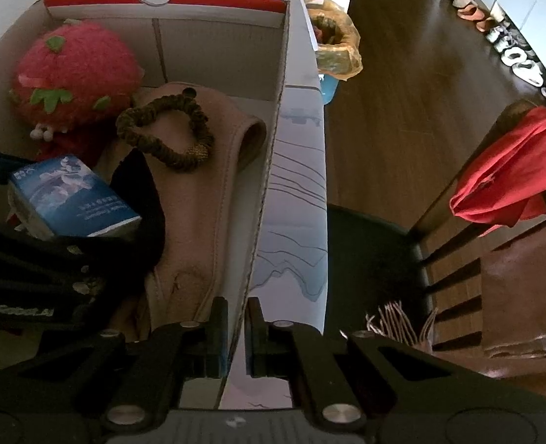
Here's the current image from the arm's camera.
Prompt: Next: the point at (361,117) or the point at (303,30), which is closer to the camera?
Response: The point at (303,30), I think.

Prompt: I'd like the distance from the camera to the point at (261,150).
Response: Close to 271mm.

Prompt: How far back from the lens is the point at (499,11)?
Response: It's 1734mm away.

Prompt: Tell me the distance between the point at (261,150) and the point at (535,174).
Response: Around 324mm.

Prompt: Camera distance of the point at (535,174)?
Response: I'd say 343mm.

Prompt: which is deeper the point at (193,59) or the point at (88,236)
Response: The point at (193,59) lies farther out.

